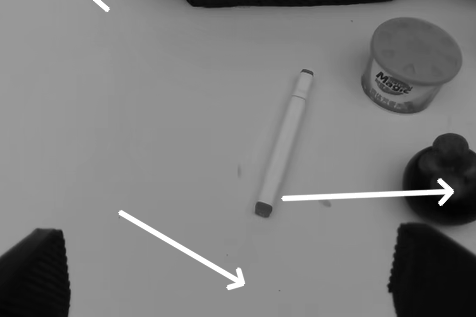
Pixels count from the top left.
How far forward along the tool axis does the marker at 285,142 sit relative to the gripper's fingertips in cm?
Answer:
Approx. 39 centimeters
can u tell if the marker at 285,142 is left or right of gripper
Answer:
Right
